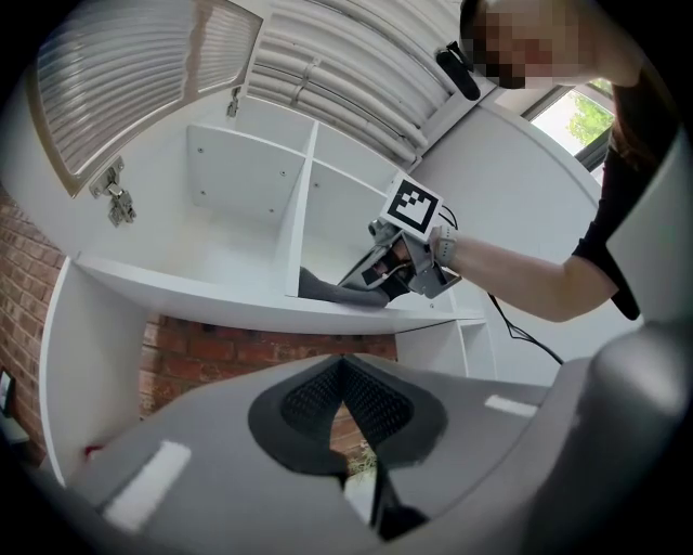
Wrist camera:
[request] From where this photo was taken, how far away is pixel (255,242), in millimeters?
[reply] 428
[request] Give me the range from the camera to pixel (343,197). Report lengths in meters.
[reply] 0.41
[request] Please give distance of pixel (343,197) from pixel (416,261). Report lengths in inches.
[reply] 12
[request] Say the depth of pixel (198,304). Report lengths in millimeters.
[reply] 152
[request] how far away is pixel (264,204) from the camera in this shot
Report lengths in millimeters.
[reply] 401
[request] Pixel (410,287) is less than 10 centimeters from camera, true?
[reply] No.
